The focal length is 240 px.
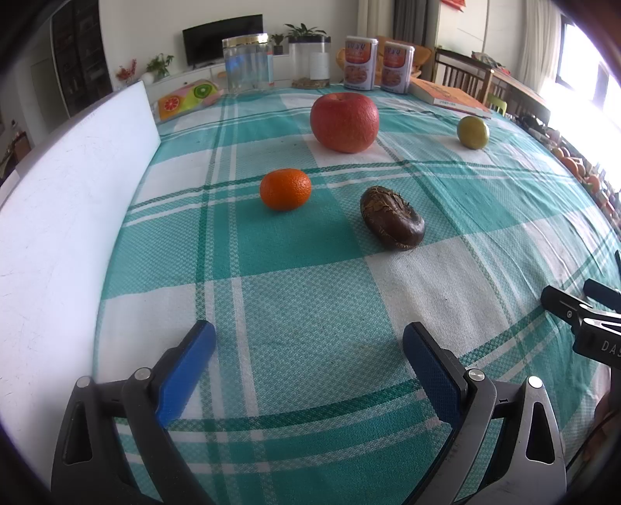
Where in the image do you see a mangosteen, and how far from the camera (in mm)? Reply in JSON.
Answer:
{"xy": [392, 218], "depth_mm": 128}

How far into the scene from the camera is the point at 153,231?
15.7 centimetres

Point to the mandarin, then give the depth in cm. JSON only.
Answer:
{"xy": [286, 189], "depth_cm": 15.0}

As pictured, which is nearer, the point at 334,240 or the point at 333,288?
the point at 333,288

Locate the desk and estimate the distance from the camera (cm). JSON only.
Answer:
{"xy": [310, 310], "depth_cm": 12.1}

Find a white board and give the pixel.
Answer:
(65,202)

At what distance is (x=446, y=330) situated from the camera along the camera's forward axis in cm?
11.0

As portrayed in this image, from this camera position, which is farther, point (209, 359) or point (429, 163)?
point (429, 163)

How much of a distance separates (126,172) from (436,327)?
0.913 ft

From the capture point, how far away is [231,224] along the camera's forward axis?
15.9 centimetres

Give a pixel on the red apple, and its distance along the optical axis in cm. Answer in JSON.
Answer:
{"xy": [344, 121], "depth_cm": 18.1}

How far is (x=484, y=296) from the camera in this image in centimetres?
12.1

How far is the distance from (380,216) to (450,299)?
0.064 metres

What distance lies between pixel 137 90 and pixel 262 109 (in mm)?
188

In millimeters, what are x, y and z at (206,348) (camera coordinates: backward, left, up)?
(-99, 47, -42)

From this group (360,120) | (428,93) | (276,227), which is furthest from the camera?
(428,93)

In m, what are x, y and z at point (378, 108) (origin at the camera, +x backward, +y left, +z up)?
(-0.321, -0.114, 0.240)

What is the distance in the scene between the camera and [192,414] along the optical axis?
0.086 meters

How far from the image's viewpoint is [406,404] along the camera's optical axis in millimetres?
90

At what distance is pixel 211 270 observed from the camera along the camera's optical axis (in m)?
0.135

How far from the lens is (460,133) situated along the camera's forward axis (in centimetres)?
24.8

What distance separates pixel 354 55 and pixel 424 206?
0.382m
